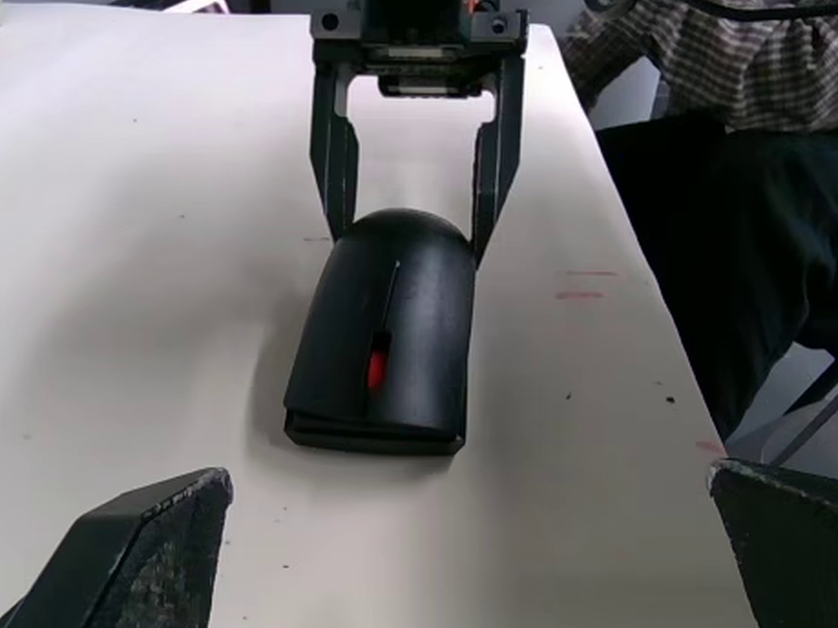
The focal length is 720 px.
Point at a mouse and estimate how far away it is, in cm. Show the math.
Pixel: (380, 362)
Endpoints: (305, 325), (469, 336)
Apparent span = √((469 − 305)² + (336 − 325)²) = 164 px
Real span ≈ 5.5 cm
Distance from the camera = focal length × real span ÷ apparent span = 720 × 5.5 ÷ 164 = 24.1 cm
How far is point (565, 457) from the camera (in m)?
0.227
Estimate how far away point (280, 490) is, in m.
0.215
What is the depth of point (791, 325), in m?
0.864
